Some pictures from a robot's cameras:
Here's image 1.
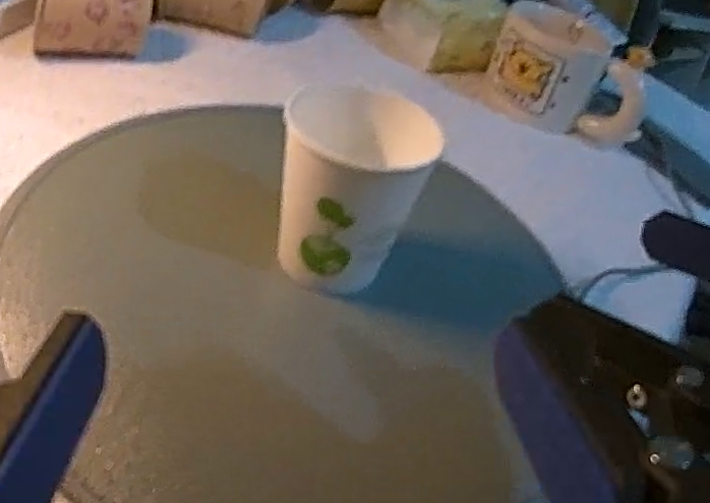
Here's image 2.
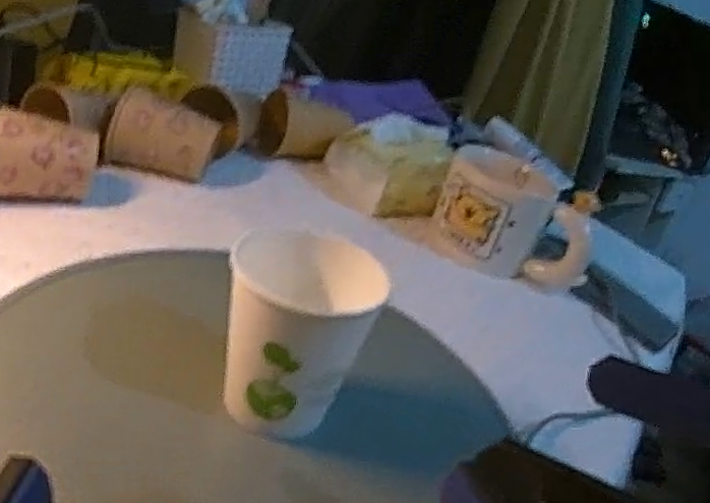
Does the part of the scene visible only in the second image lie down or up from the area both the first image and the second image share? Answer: Up
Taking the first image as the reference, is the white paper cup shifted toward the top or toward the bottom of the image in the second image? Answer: Toward the bottom
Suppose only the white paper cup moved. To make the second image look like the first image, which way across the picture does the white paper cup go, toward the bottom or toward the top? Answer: Toward the top
